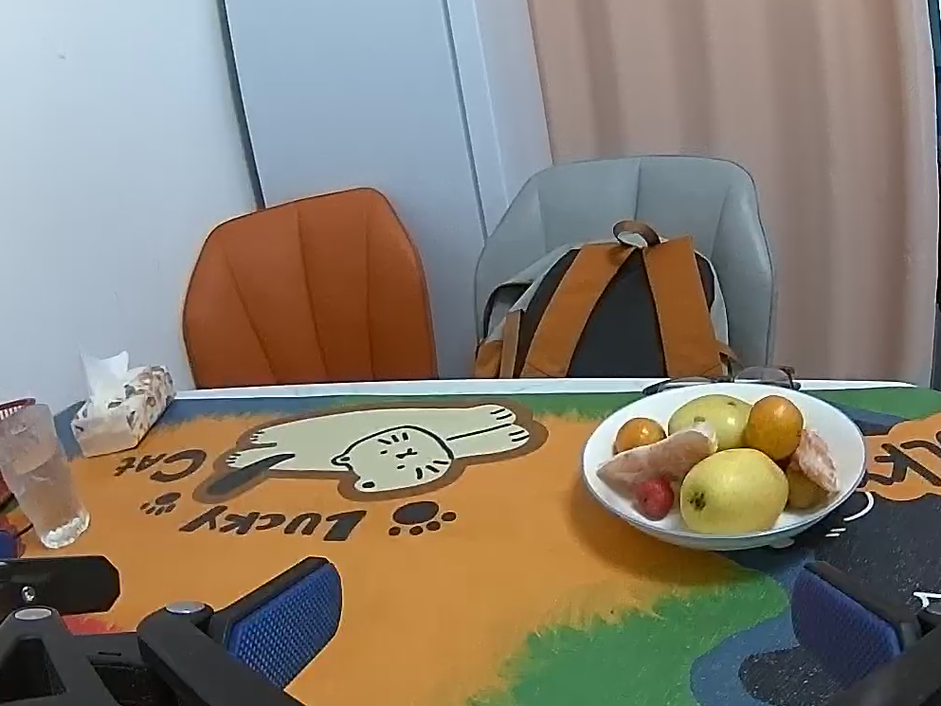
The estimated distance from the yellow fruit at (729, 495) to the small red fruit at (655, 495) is 7.3 centimetres.
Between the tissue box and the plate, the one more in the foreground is the plate.
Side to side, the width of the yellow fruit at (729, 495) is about 6.8 centimetres.
